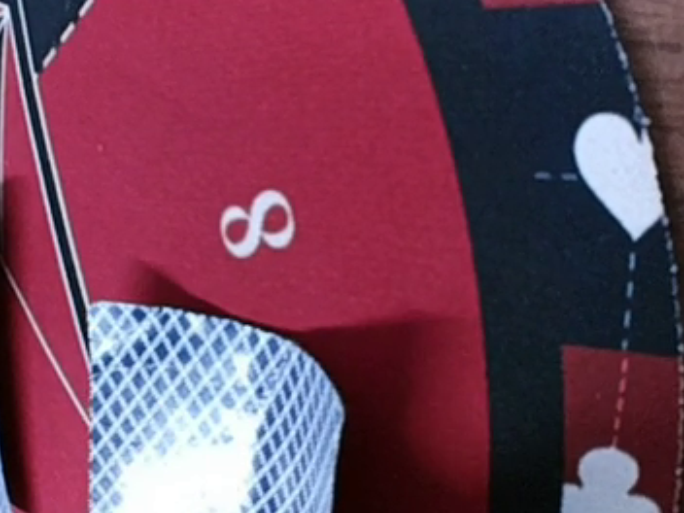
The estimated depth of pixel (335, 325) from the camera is 0.095 metres.
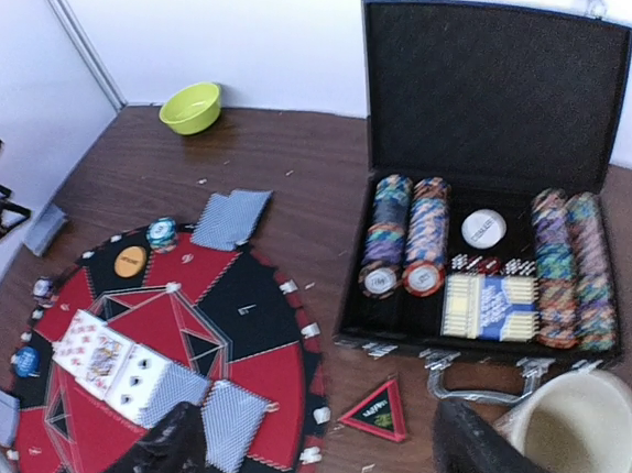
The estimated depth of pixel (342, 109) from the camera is 0.568 metres.
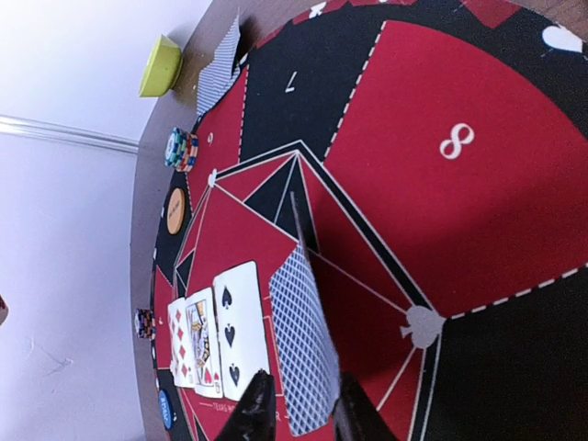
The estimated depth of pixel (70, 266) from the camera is 0.523 metres.
